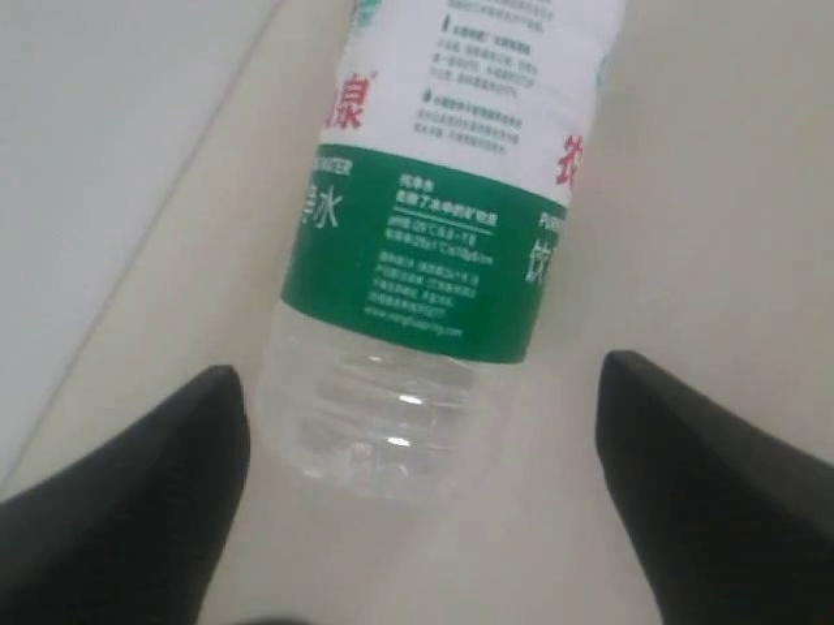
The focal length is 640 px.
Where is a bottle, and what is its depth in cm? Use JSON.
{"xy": [430, 249], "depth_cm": 12.5}
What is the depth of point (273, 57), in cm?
24.3
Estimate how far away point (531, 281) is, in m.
0.13
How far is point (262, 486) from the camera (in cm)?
22.5
